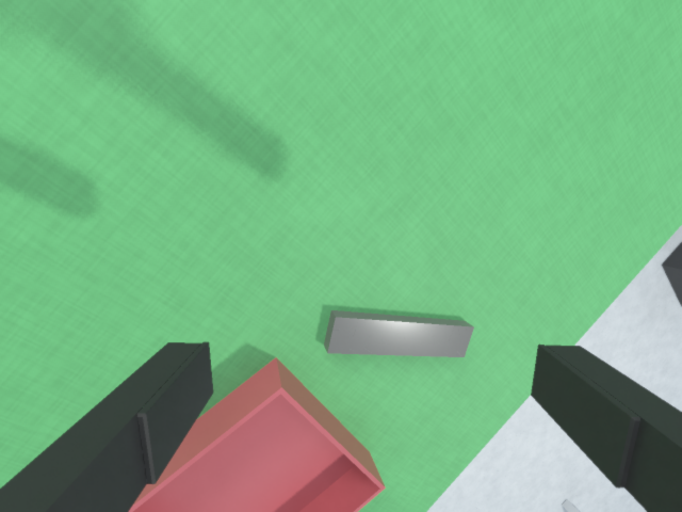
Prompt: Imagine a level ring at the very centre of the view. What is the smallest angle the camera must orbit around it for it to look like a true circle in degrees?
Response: 23

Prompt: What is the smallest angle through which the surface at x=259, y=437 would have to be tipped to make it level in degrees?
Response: 0

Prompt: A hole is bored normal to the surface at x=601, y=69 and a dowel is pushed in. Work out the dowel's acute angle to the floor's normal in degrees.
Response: 0

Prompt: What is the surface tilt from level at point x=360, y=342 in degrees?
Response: 0

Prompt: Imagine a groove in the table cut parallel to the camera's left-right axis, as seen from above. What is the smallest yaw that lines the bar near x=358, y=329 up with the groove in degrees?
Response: 13

